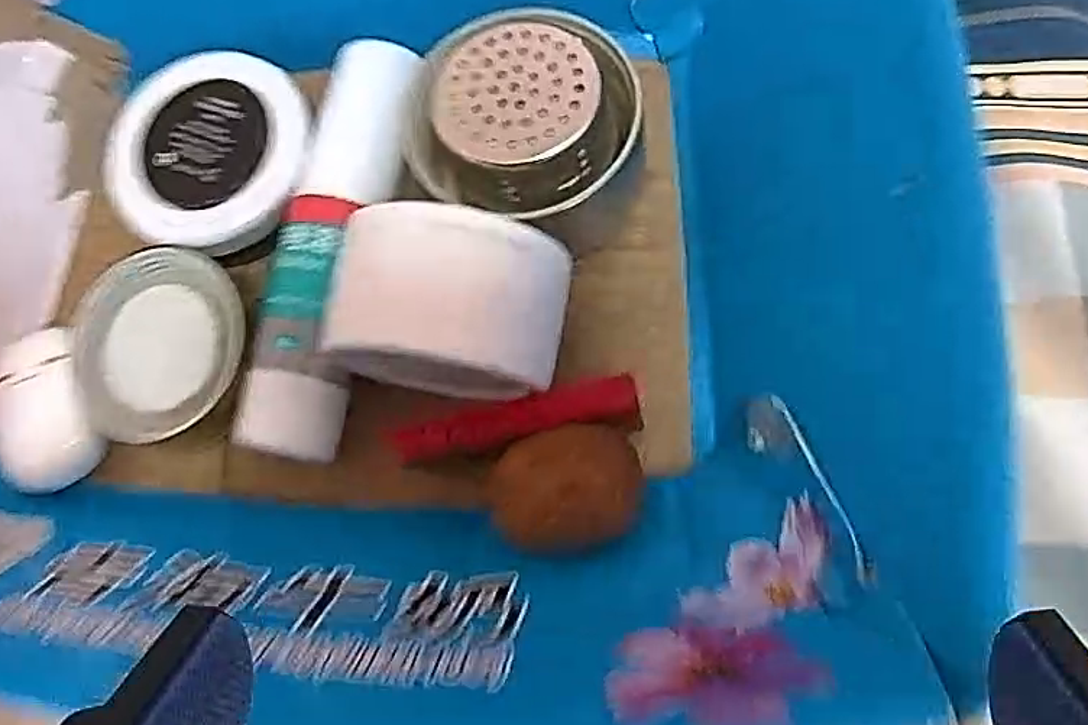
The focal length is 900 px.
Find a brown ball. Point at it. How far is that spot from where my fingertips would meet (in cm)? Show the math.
Where the fingertips would meet: at (624, 600), depth ≈ 12.9 cm
Brown ball: at (563, 489), depth ≈ 22.6 cm
Ahead = object depth − fingertip depth = 22.6 − 12.9 = 9.7 cm
Right of the fingertips ≈ -1.5 cm
Down from the fingertips ≈ -0.2 cm
Distance = √(ahead² + right² + down²) = √(9.7² + (-1.5)² + (-0.2)²) = 9.8 cm
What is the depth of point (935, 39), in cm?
18.2
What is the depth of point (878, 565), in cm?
19.0
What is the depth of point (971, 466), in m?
0.166
